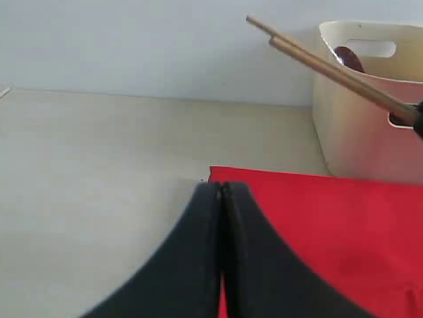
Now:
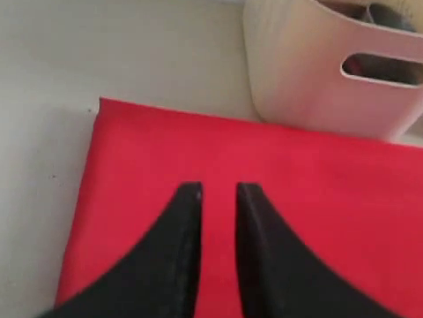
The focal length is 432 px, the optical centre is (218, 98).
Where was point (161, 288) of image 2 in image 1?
on the gripper
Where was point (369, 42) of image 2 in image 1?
[404, 95]
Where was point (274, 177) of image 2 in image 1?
[350, 213]
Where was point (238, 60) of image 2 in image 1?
[311, 142]
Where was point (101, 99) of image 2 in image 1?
[211, 167]
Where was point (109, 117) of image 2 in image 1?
[215, 178]
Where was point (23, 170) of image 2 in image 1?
[158, 216]
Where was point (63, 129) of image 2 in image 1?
[182, 191]
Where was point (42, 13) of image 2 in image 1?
[160, 123]
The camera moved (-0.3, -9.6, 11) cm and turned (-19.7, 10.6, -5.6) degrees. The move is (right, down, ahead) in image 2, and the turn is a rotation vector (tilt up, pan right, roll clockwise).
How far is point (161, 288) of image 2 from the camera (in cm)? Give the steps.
Match in image 1: it moves with the camera, so can't triangulate
Depth ≈ 6.8 cm
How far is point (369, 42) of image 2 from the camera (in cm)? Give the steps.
Match in image 1: (404, 95)
Lens distortion: small
Corrected for the turn = (404, 95) rotated by (19.7, -10.6, 5.6) degrees = (329, -40)
Shift in y = -40 - 42 = -82 px
Pixels from centre = -40 - 98 = -138 px
Depth = (focal length · move down - pixels from centre · move ahead) / shift = (432 · (-9.6) - (-138) · 11) / (-82) = (-4147.2 - (-1518)) / (-82) = -2629.2 / (-82) = 32.1 cm
